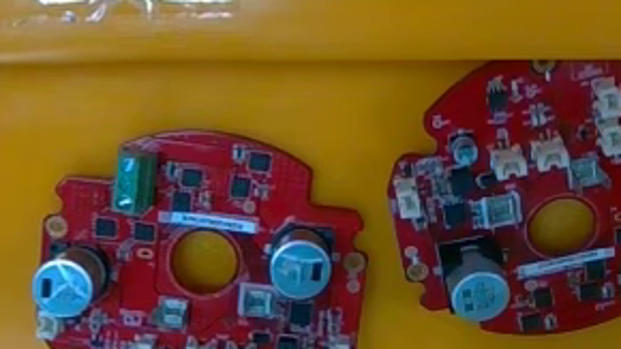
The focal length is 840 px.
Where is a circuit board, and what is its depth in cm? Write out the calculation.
Pixel: (144, 347)
Opposite edges: (41, 263), (361, 309)
Size in pixels = √((361 - 41)² + (309 - 263)²) = 323 px
Real size ≈ 8.8 cm
Depth = focal length × real size / size in pixels = 840 × 8.8 / 323 = 22.9 cm
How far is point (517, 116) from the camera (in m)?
0.22
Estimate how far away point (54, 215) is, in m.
0.23
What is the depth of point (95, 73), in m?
0.23
